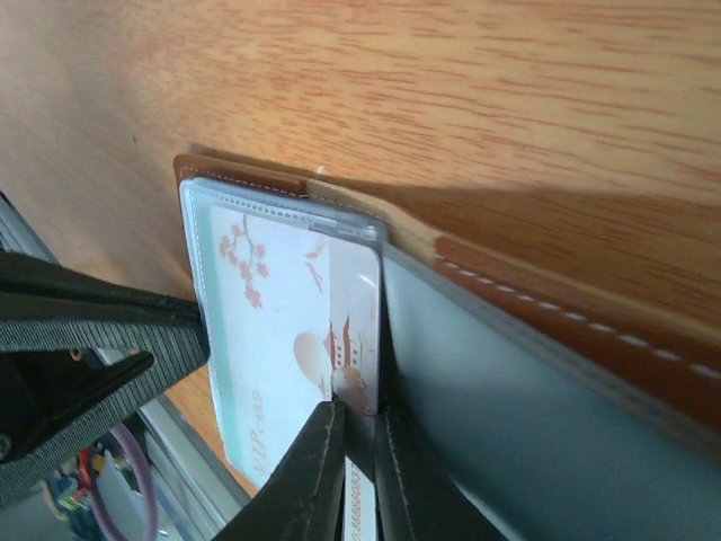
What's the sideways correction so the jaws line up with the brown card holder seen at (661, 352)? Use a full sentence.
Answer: For the fingers to line up with the brown card holder seen at (661, 352), the hand should shift 3.9 centimetres to the right.
